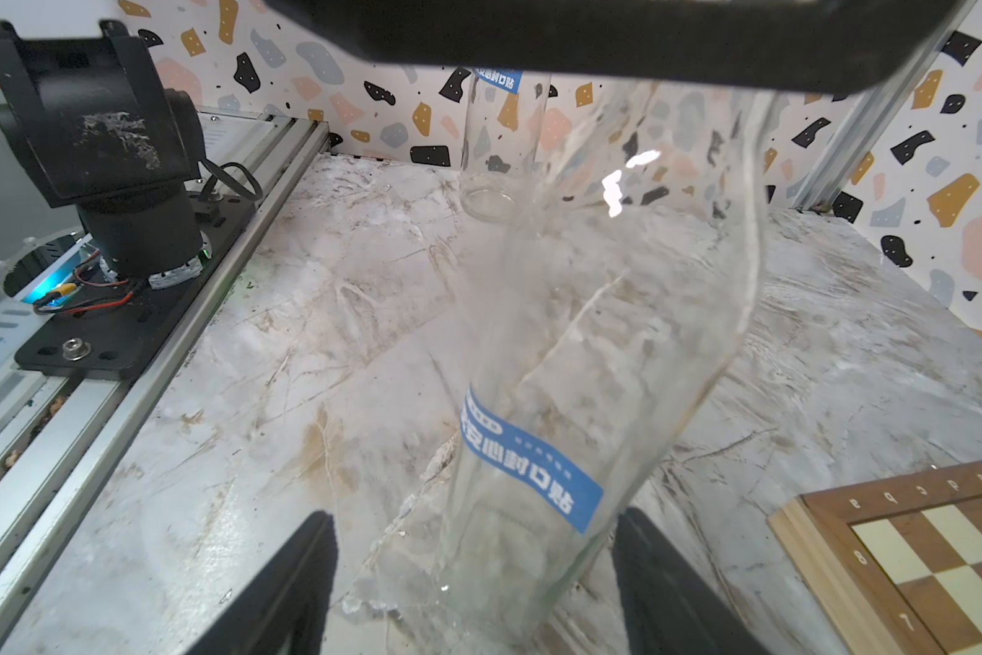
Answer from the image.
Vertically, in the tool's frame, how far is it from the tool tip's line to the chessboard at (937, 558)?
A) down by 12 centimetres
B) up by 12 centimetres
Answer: A)
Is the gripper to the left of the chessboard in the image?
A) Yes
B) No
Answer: A)
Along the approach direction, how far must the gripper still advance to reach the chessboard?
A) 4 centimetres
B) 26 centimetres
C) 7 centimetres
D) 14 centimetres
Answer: C)
